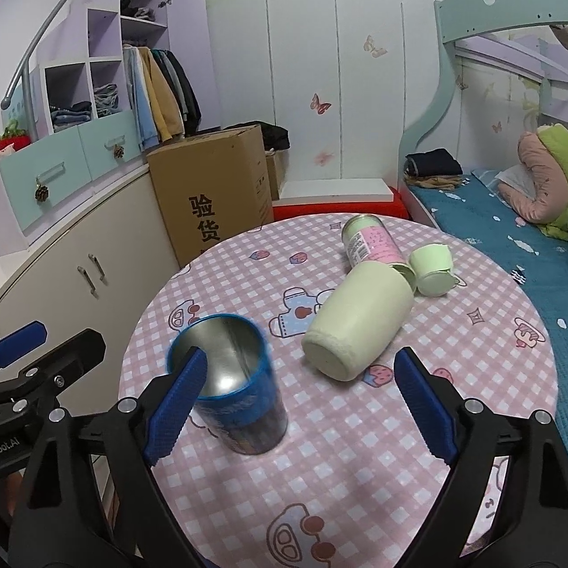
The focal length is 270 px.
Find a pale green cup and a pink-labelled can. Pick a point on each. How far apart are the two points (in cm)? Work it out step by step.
Pale green cup: at (362, 324), depth ≈ 23.1 cm
Pink-labelled can: at (371, 246), depth ≈ 32.5 cm
Gap in the image plane ≈ 8.5 cm
Depth gap = 32.5 - 23.1 = 9.4 cm
Distance = √(gap in the image plane² + depth gap²) = √(8.5² + 9.4²) = 12.7 cm
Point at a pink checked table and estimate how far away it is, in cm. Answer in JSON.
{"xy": [345, 457], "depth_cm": 19.4}
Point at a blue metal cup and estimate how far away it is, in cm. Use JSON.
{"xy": [238, 390], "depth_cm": 14.1}
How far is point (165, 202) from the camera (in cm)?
109.2
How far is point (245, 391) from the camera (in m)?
0.144
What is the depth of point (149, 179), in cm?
102.5
